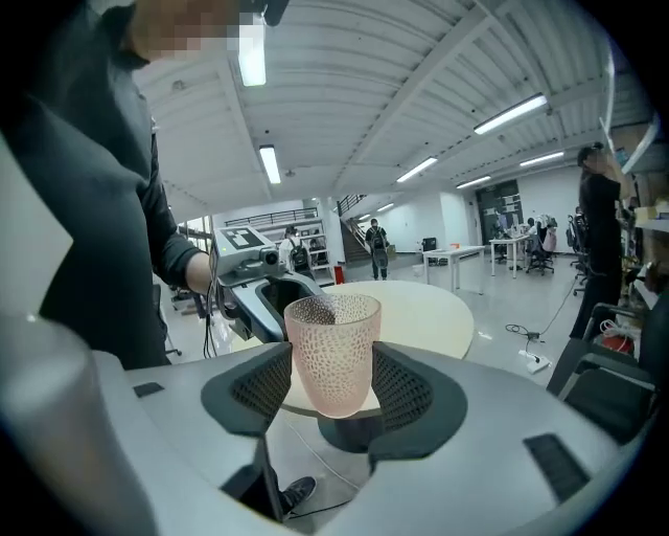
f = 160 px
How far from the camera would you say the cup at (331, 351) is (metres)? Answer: Estimated at 0.094 m.
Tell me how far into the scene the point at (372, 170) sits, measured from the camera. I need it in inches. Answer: It's 143.6 in away.
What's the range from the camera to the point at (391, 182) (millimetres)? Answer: That's 4553 mm.
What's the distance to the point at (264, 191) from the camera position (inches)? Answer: Maybe 144.9 in.
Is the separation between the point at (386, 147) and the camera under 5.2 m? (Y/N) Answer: Y
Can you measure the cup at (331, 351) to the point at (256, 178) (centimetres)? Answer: Just about 405.7 cm.
